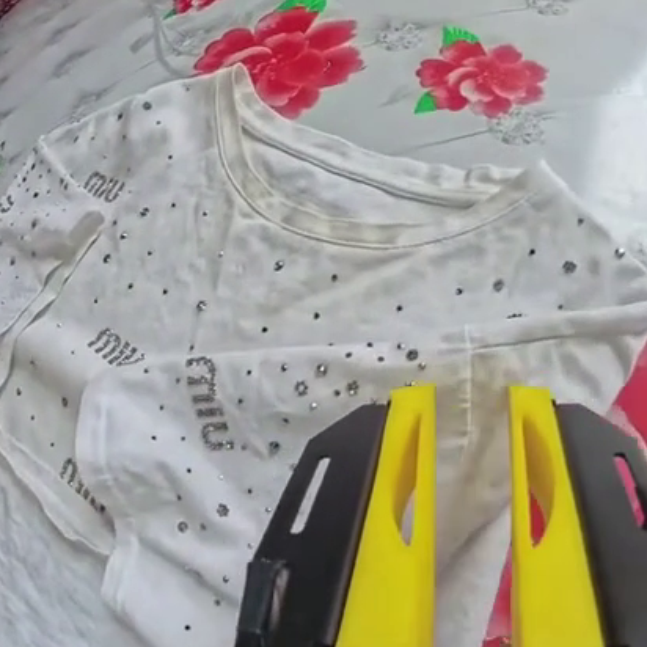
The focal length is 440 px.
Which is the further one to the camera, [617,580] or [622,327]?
[622,327]

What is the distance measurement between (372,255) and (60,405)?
0.672 feet

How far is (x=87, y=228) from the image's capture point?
27.9 centimetres

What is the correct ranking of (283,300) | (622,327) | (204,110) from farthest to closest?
(204,110) > (283,300) > (622,327)

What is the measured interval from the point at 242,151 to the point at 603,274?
21.1 cm

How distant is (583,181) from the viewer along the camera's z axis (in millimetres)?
197

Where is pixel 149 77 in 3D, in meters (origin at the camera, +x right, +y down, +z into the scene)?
(-0.149, -0.199, 0.332)

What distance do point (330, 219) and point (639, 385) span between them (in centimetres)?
17.0

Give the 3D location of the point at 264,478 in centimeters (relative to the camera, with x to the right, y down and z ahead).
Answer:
(-2.9, 6.9, 19.7)

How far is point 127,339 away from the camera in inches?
9.72

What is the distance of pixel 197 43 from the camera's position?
0.33 metres

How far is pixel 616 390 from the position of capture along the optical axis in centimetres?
15.3

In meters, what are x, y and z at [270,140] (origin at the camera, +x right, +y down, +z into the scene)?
(-0.035, -0.108, 0.260)

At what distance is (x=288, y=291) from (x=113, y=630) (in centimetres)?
20.7

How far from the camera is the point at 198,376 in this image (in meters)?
0.21

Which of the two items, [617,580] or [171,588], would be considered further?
[171,588]

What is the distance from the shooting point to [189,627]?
18.6cm

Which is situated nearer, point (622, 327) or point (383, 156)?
point (622, 327)

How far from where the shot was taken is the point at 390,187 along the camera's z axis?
225 millimetres

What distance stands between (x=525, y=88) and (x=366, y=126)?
96 millimetres

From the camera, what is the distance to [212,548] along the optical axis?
194 mm

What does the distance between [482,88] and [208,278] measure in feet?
0.62

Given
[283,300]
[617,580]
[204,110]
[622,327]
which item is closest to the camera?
[617,580]
